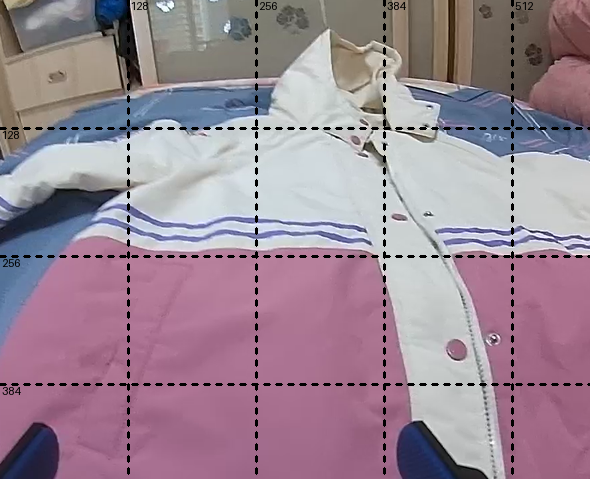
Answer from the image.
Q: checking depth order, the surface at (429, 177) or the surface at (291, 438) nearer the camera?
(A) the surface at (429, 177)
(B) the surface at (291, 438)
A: (B)
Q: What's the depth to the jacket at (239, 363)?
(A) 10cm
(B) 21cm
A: (B)
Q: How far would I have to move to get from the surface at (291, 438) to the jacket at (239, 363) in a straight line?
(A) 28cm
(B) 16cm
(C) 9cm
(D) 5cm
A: (D)
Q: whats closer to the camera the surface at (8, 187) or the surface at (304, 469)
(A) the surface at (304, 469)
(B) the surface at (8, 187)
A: (A)
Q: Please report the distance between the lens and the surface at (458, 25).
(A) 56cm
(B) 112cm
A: (B)
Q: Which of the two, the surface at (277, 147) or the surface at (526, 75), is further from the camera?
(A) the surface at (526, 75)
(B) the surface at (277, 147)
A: (A)
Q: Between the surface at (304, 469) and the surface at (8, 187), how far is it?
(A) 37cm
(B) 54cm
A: (A)
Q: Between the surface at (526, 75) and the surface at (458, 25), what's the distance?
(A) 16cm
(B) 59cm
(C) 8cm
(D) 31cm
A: (D)
